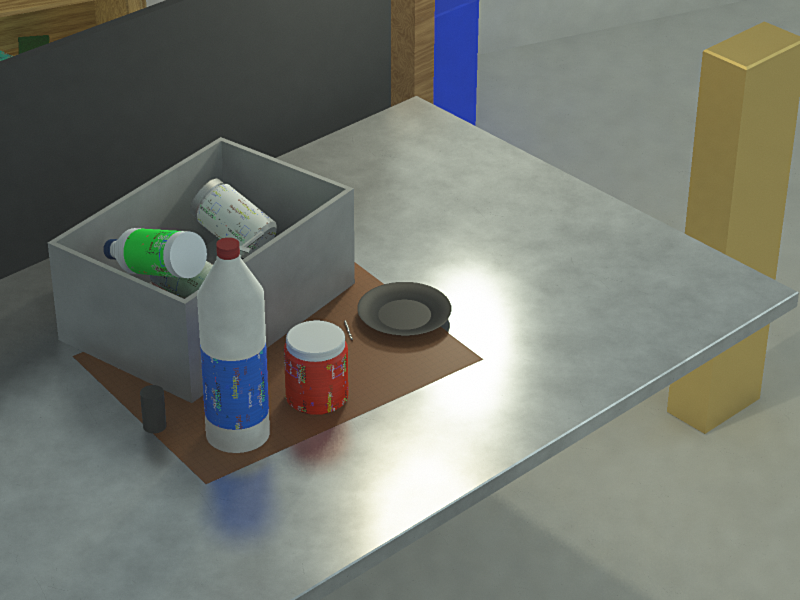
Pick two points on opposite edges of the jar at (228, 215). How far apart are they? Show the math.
True size ≈ 12.9 cm
Endpoints: (198, 191), (264, 244)
Size in the image = √((264 - 198)² + (244 - 191)²) = 85 px
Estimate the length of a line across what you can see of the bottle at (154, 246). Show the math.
True size ≈ 6.3 cm
Endpoints: (153, 274), (156, 229)
Size in the image = √((156 - 153)² + (274 - 229)²) = 45 px
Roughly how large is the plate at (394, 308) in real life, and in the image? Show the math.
True size ≈ 14.1 cm
Endpoints: (357, 308), (451, 308)
Size in the image = 451 - 357 = 94 px
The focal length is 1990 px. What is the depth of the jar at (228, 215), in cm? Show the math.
Depth = focal length × true size / size in the image = 1990 × 12.9 / 85 = 302.0 cm
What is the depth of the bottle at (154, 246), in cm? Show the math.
Depth = focal length × true size / size in the image = 1990 × 6.3 / 45 = 278.6 cm
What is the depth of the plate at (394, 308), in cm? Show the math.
Depth = focal length × true size / size in the image = 1990 × 14.1 / 94 = 298.5 cm
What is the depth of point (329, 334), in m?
2.761
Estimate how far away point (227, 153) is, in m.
3.087
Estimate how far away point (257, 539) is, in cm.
256.7
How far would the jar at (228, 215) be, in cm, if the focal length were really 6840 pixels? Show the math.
Depth = focal length × true size / size in the image = 6840 × 12.9 / 85 = 1038.1 cm
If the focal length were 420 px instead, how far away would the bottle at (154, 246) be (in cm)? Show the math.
Depth = focal length × true size / size in the image = 420 × 6.3 / 45 = 58.8 cm
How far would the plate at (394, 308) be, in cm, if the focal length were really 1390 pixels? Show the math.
Depth = focal length × true size / size in the image = 1390 × 14.1 / 94 = 208.5 cm
